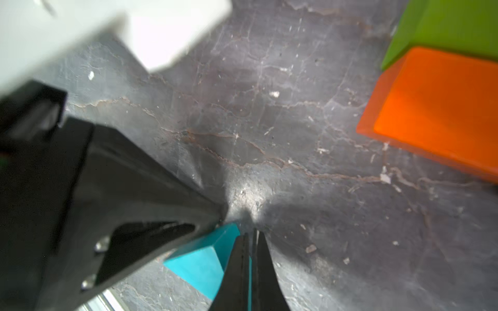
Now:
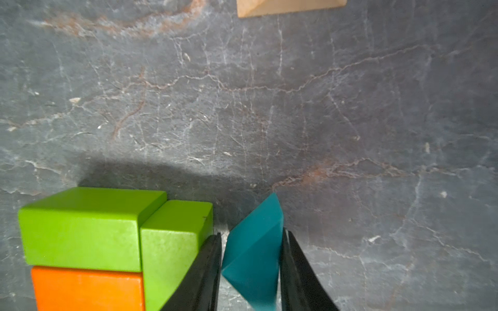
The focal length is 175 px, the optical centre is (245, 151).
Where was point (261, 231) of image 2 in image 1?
moved
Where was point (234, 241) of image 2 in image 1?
moved
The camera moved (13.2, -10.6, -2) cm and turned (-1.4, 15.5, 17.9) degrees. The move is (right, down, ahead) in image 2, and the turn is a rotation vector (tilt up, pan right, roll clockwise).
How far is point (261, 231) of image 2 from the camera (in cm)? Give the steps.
Match in image 1: it moved, so can't triangulate
Depth by eye ~ 8.9 cm
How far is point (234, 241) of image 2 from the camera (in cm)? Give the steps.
Match in image 1: it moved, so can't triangulate
Depth by eye ~ 9.7 cm
